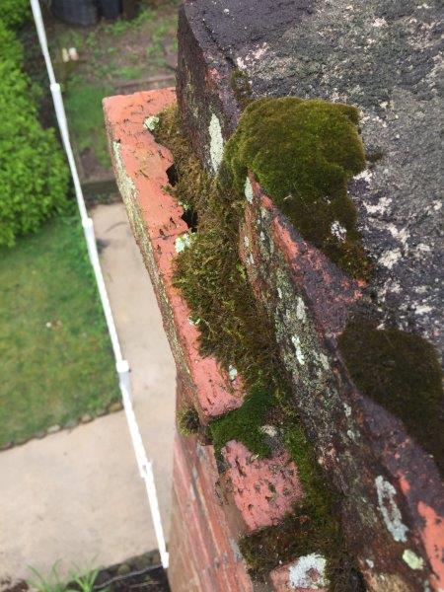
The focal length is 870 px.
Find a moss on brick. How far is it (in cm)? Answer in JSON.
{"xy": [306, 170], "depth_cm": 53.9}
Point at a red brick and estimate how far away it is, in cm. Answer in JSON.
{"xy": [261, 484], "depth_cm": 57.6}
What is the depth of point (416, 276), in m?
0.511
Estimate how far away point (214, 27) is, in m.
0.621
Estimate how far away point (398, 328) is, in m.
0.502
